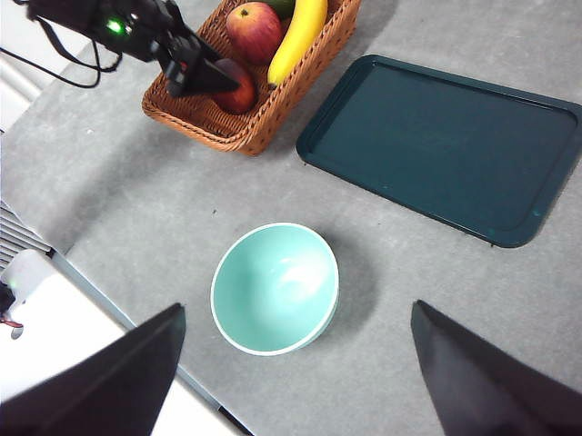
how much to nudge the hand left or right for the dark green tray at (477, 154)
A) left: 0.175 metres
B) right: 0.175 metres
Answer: B
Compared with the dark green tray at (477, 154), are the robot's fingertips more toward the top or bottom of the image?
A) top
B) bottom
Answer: B
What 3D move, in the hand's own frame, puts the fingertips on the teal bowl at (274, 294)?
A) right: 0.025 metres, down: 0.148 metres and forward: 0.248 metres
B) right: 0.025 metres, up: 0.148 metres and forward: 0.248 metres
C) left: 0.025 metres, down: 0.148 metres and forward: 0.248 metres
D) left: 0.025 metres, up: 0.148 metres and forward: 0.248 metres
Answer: C
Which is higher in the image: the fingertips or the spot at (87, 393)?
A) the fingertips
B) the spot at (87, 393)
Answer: A
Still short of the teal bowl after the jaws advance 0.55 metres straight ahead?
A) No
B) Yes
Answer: A
